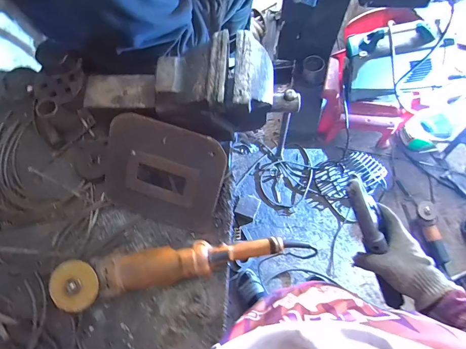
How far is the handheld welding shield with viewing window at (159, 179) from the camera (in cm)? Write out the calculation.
Endpoints: (106, 153), (221, 187)
True size ≈ 22.3 cm
Apparent size = √((221 − 106)² + (187 − 153)²) = 120 px
Focal length ≈ 290 px
Distance = focal length × true size / apparent size = 290 × 22.3 / 120 = 53.9 cm
